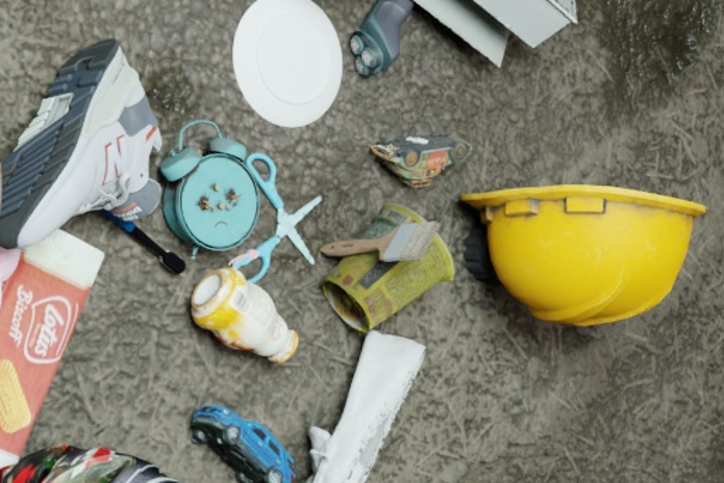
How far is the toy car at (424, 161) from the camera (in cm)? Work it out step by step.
Edge pixels: (370, 151), (467, 148)
Actual size ≈ 10.2 cm
Size in pixels = √((467 - 370)² + (151 - 148)²) = 97 px
Focal length ≈ 1290 px
Distance from the camera = focal length × actual size / size in pixels = 1290 × 10.2 / 97 = 135.6 cm
